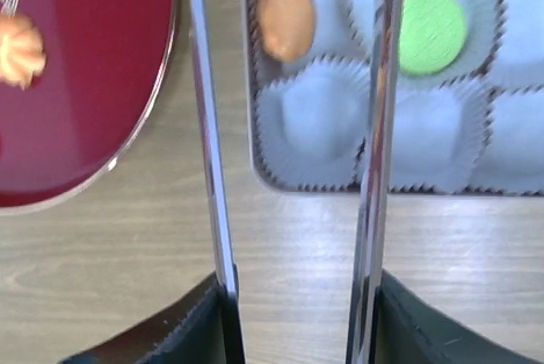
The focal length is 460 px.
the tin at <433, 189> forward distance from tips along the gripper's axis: 10.5 centimetres.
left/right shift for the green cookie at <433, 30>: Right by 7.5 centimetres.
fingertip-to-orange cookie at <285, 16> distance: 17.0 centimetres.
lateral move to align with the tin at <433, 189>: Right by 7.7 centimetres.
